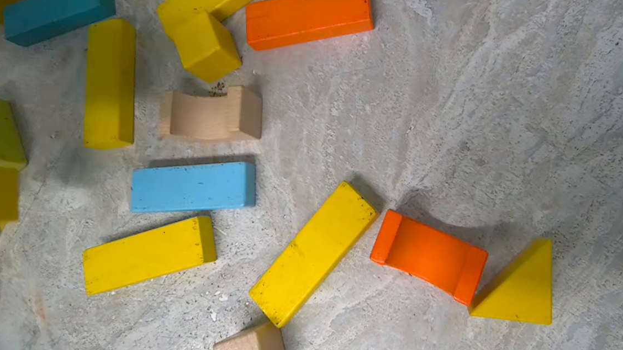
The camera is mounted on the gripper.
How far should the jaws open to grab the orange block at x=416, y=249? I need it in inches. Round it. 1 inch
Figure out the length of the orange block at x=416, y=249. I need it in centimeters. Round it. 6 centimeters
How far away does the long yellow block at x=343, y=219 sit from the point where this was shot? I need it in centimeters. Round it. 24 centimeters
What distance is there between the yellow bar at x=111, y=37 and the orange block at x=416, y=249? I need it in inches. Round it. 11 inches
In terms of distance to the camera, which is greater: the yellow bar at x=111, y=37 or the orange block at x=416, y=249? the yellow bar
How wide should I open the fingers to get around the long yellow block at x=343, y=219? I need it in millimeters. 31 millimeters
